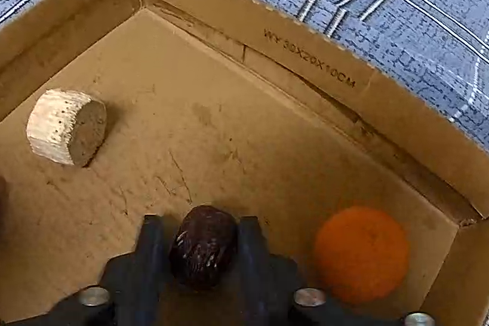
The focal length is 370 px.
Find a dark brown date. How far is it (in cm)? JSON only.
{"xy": [206, 240], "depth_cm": 11.2}
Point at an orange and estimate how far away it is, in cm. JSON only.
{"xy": [362, 251], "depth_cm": 10.1}
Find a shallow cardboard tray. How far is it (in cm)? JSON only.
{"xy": [236, 108], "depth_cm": 15.7}
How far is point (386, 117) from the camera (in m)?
0.12
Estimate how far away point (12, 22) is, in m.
0.14
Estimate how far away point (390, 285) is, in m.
0.10
